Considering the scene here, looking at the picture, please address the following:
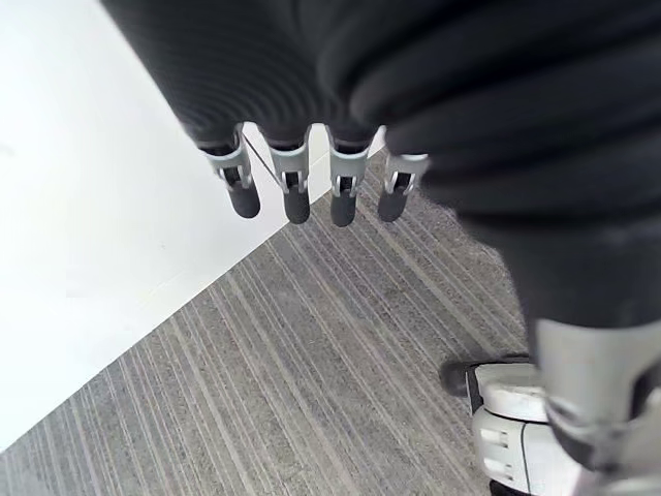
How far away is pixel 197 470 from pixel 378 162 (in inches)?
26.03

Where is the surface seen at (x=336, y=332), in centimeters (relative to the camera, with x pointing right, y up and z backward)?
(-0.5, -13.4, -55.7)

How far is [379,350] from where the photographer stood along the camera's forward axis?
1.734 ft

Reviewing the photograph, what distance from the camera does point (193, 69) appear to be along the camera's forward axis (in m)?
0.063

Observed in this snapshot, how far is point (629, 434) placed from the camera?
120mm

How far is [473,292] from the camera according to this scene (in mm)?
510

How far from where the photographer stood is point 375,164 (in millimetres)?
631

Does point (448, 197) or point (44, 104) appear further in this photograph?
point (44, 104)

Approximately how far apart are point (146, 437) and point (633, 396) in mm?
738

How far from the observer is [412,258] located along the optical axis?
21.78 inches

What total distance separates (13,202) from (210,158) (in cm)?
35.3

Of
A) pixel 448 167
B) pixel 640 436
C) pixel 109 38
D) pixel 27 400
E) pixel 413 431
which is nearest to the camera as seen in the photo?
pixel 448 167

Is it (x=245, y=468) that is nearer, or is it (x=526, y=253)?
(x=526, y=253)

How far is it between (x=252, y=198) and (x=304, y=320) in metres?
0.441

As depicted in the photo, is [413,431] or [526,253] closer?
[526,253]

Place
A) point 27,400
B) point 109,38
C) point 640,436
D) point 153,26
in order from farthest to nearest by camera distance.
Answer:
point 27,400, point 109,38, point 640,436, point 153,26

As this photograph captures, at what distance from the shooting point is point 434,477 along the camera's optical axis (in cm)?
45.5

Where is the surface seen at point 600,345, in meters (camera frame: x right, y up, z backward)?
(0.075, -0.026, -0.090)

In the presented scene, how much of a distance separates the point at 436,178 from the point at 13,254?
0.499 m

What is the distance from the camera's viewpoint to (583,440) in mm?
123

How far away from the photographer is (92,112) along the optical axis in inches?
12.29

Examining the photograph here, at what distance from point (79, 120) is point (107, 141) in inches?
1.25

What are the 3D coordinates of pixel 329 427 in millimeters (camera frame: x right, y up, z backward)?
(-15, -283, -520)
